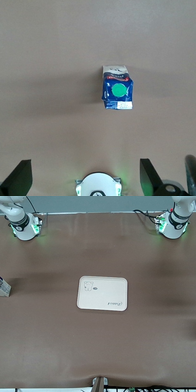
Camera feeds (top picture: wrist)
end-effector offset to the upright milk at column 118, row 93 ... 2.4 inches to the right / 1.3 inches up / 11.0 inches forward
